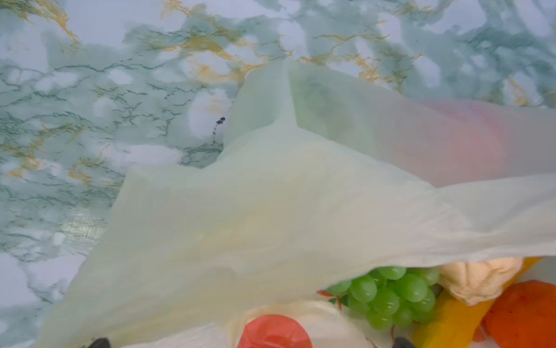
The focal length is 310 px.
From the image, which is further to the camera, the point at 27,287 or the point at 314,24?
the point at 314,24

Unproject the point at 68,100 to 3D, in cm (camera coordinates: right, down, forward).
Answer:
(-15.9, -5.2, 21.8)

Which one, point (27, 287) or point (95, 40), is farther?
point (95, 40)

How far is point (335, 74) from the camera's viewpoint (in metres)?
0.287

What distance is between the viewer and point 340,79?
282 millimetres

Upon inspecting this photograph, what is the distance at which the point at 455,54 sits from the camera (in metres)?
0.357

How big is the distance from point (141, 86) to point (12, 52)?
0.095m

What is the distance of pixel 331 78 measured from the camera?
0.914ft

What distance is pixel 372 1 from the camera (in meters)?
0.332

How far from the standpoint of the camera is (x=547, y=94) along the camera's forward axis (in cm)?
39.2

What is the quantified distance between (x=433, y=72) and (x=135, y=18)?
293 mm

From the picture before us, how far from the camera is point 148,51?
245 millimetres

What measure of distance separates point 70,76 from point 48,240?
0.380 feet

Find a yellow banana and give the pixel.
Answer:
(450, 336)

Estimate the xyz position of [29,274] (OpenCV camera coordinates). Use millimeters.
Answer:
(-170, 64, 192)

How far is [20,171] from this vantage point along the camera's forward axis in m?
0.200

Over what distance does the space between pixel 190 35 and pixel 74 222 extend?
0.168 metres

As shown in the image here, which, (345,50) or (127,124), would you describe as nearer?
(127,124)

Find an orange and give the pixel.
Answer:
[536, 324]
